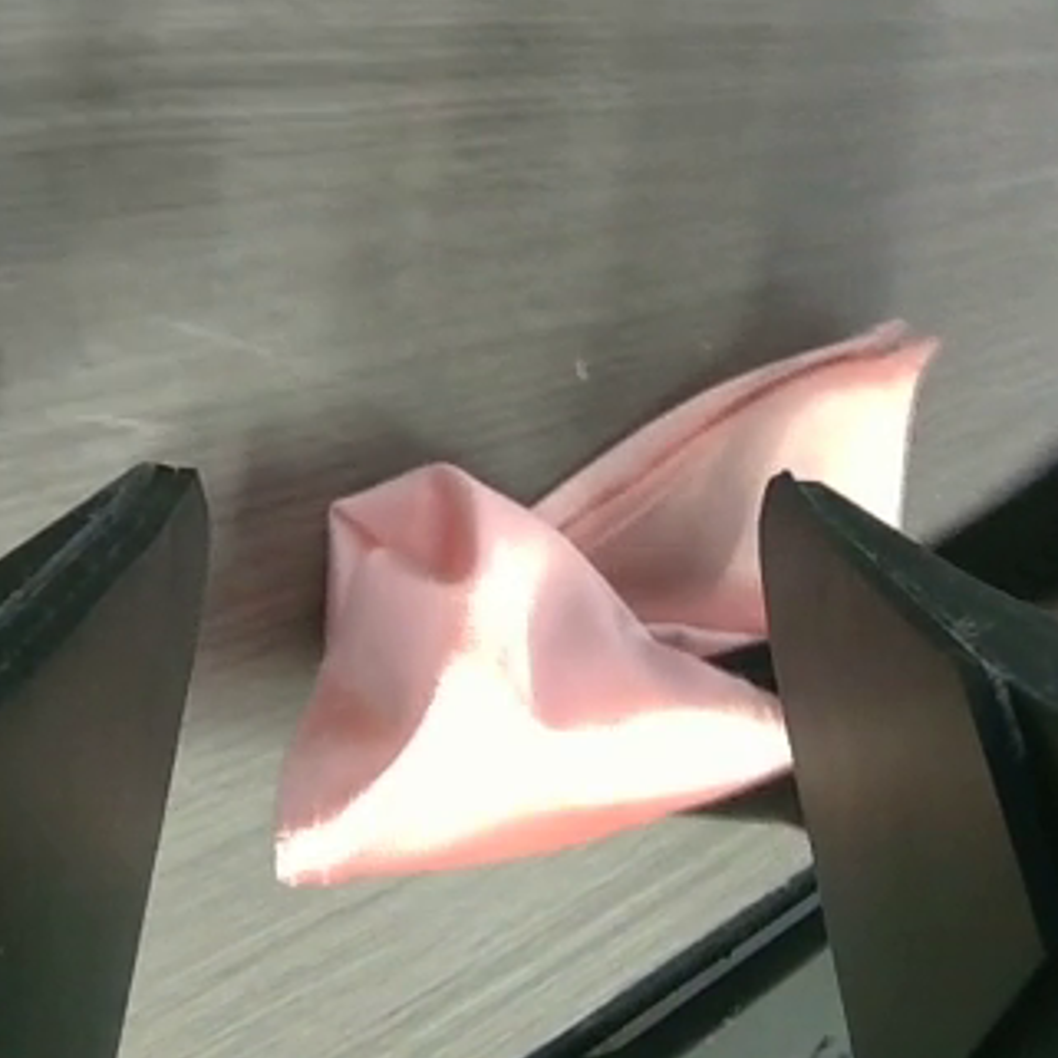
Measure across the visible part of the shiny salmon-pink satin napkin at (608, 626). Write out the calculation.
Actual size ~ 6.1 cm
Opposite edges: (566, 483), (665, 814)
Size in the image = sqrt((665 - 566)**2 + (814 - 483)**2) = 345 px
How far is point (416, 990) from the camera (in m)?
0.262
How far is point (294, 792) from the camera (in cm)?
17.6
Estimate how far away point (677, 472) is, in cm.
25.8
